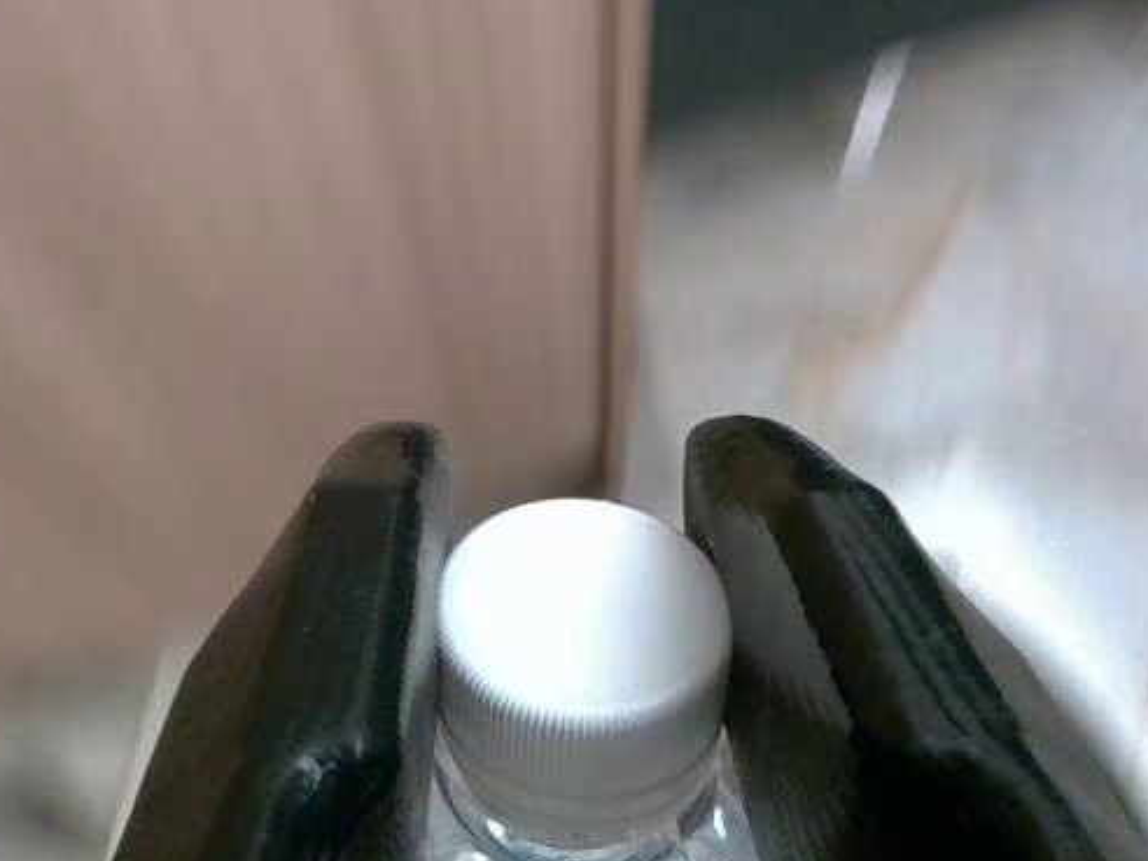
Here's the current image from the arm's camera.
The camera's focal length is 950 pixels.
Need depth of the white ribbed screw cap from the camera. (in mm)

~82 mm

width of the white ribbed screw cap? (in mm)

~24 mm

